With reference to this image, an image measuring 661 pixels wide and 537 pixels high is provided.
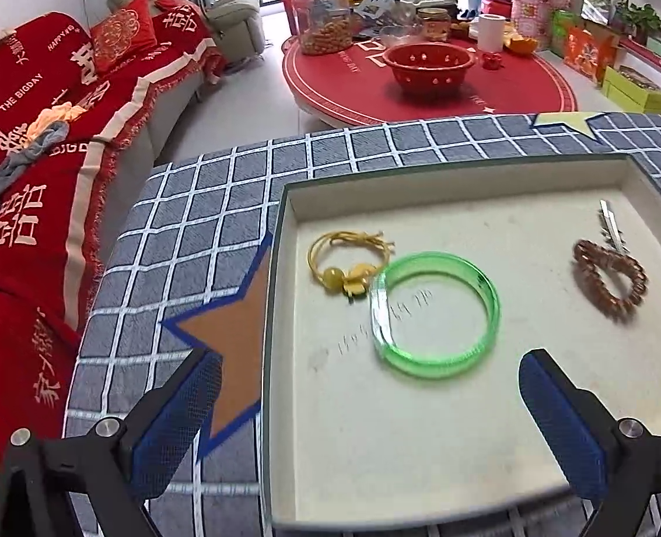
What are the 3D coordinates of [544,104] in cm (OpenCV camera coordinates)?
(41.3, -32.0, 56.0)

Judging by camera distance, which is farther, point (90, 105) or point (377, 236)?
point (90, 105)

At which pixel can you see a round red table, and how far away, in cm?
(356, 87), 69.1 cm

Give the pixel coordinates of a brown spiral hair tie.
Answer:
(611, 281)

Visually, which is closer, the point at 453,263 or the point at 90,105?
the point at 453,263

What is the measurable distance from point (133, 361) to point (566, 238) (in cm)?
31.8

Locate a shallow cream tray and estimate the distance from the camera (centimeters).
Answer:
(460, 432), 15.6 centimeters

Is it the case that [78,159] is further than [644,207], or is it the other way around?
[78,159]

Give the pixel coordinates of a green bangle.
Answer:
[436,313]

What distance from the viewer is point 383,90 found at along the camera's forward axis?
26.04 inches

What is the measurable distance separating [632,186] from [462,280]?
188mm

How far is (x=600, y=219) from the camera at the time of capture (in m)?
0.22

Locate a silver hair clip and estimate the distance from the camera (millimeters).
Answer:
(612,225), 208 millimeters

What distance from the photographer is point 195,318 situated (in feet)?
0.77

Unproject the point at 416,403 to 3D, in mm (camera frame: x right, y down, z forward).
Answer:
(42, 70, 171)

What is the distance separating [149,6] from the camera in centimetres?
164.2

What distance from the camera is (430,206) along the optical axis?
0.26 m

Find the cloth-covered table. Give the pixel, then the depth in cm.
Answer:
(191,258), 27.2 cm

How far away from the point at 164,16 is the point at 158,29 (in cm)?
10.0

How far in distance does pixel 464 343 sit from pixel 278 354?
100 millimetres

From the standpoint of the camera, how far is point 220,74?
194.5 centimetres

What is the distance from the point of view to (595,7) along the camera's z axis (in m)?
1.43

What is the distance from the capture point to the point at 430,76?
0.56 metres
